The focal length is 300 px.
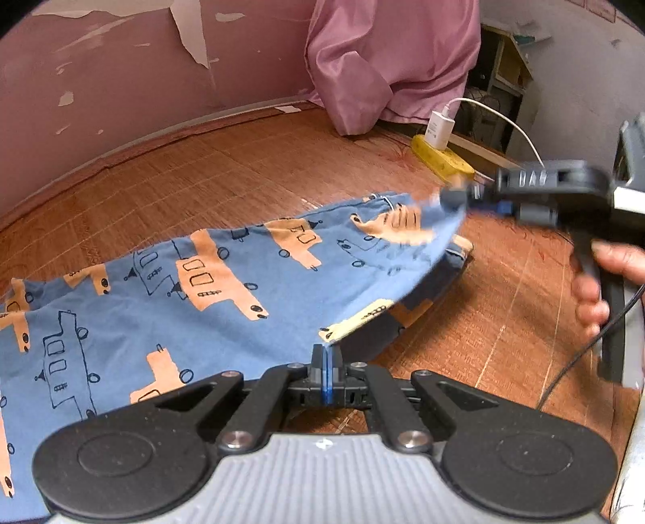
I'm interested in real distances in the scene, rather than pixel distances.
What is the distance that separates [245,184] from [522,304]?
13.34 inches

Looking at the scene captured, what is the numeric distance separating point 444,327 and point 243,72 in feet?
2.00

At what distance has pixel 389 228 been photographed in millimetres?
281

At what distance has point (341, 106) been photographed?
0.46 metres

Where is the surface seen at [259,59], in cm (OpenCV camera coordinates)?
(-14.4, -47.3, 50.6)

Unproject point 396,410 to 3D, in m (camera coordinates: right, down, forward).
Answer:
(0.018, 0.034, 0.070)

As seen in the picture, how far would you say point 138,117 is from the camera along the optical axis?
1.302 ft

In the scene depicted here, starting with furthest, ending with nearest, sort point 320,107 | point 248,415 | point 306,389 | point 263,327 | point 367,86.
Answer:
point 320,107
point 367,86
point 263,327
point 306,389
point 248,415

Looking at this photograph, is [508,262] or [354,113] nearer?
[508,262]

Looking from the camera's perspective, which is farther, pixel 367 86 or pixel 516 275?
pixel 367 86

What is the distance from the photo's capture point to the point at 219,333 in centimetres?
18.8

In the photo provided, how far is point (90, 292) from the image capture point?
191 mm

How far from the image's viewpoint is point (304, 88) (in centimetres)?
65.1

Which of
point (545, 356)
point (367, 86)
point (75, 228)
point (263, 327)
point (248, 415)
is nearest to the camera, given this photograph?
point (248, 415)

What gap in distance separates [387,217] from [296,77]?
0.55 metres

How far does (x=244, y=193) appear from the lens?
12.68 inches

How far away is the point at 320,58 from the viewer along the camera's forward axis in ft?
1.46

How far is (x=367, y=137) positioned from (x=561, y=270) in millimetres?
403

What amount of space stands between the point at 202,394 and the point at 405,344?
16.5 cm

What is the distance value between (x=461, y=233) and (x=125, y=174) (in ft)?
1.49

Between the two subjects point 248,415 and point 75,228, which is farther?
point 75,228

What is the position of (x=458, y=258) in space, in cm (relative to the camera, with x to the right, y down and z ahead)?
(12.7, -1.9, 26.7)

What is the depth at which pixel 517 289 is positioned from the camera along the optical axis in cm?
27.7
